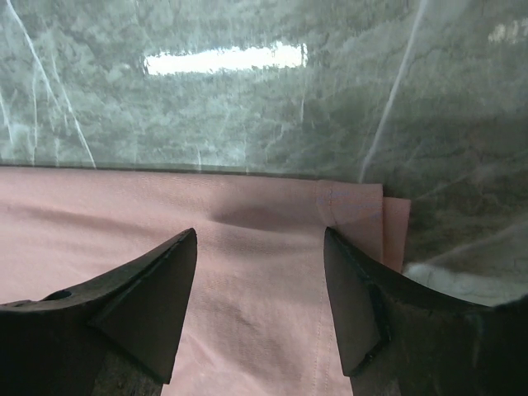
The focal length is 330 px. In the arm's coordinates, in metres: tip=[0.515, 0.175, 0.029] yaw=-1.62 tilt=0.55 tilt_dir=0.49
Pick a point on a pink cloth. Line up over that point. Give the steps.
Pink cloth: at (259, 337)
Spot straight below the gripper: (265, 227)
Gap right in the image: about -0.003 m
Gap up in the image: about -0.069 m
Image right, in the arm's axes = (cos(yaw), sin(yaw)) = (cos(-1.62), sin(-1.62)) = (-0.049, -0.999)
Image up, in the arm's axes = (-sin(yaw), cos(yaw)) = (0.999, -0.049)
Move = gap right * image right + gap up * image up = -0.003 * (-0.049, -0.999) + (-0.069) * (0.999, -0.049) = (-0.069, 0.006) m
Goal = tip + move = (0.515, 0.175) + (-0.069, 0.006) = (0.446, 0.181) m
Distance to move = sqrt((-0.069)^2 + 0.006^2) = 0.069 m
Lined up before moving (within 0.02 m)? 0.069 >= 0.02, so no
